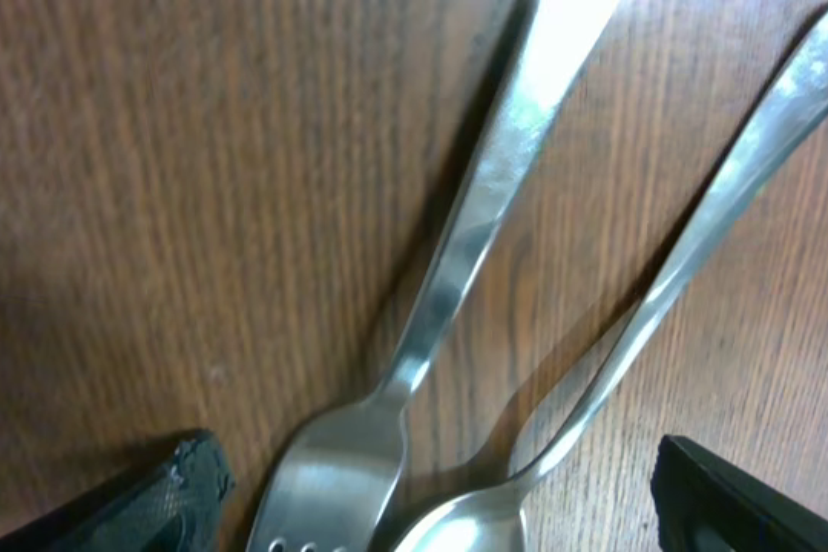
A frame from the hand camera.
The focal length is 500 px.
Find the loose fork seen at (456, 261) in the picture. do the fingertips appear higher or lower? Lower.
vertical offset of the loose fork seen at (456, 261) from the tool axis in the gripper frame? Up by 35 mm.
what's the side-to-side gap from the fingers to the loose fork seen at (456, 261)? Right by 4 mm.
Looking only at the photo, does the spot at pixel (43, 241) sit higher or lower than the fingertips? Higher.
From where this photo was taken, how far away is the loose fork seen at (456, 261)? 93 mm.
